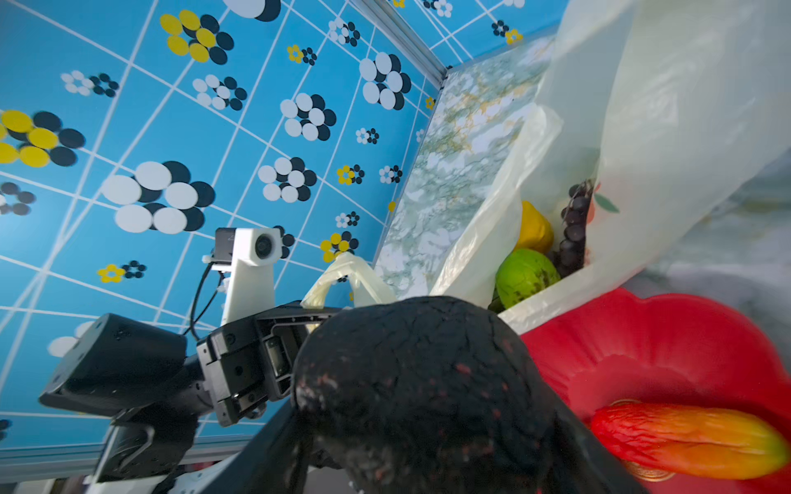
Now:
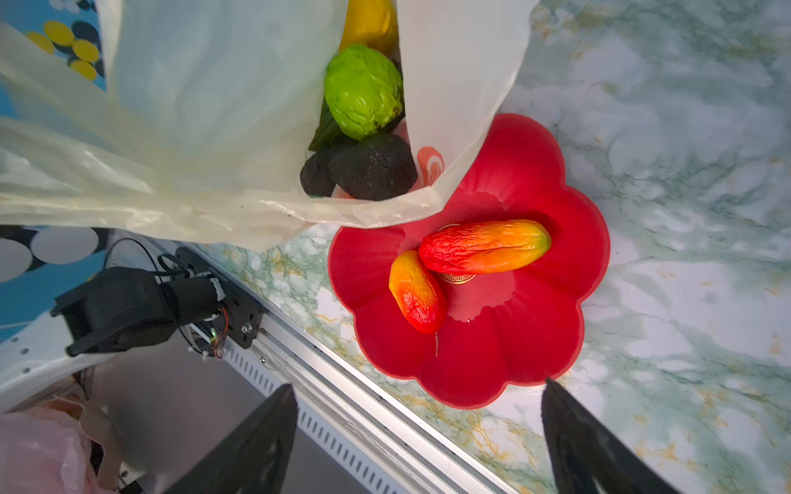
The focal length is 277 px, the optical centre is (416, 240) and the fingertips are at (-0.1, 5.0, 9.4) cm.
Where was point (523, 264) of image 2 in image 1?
[750, 474]
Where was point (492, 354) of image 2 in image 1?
out of view
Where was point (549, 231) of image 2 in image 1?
[782, 432]
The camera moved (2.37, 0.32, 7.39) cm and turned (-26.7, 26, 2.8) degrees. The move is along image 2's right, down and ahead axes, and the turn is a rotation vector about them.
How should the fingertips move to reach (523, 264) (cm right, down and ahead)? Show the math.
Match in image 1: (750, 474)
Lens distortion: small
With the camera's turn undone = (750, 474) rotated by (26.7, -26, -2.8) degrees = (516, 266)
Disparity in x = 516 - 523 = -7 px, too small to triangulate
Depth ~ 23.5 cm
Right of the camera ~ 9.0 cm
Down from the camera ~ 1.9 cm
Offset = (right, down, depth) - fingertips = (9.0, 1.9, 23.5) - (-0.1, 5.0, 9.4) = (9.1, -3.1, 14.1) cm
Between the fingers? no
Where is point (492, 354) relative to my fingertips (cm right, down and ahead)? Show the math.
Match in image 1: out of view, so can't triangulate
Depth ~ 26.3 cm
Right of the camera ~ 7.1 cm
Down from the camera ~ 10.2 cm
Offset = (right, down, depth) - fingertips = (7.1, 10.2, 26.3) - (-0.1, 5.0, 9.4) = (7.2, 5.2, 16.9) cm
Between the fingers? no
